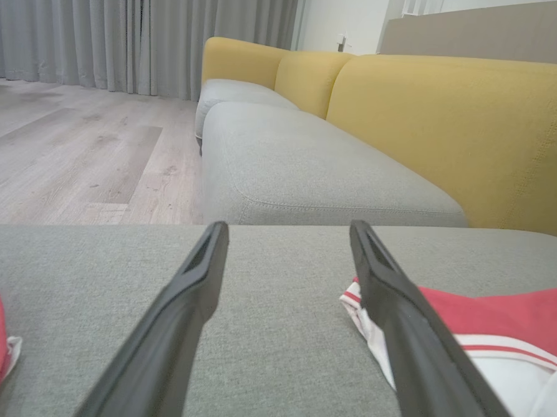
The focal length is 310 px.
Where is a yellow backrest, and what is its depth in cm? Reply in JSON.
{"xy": [513, 131], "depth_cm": 65.4}
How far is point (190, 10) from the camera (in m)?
3.015
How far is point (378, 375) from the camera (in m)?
0.196
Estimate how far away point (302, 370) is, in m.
0.190
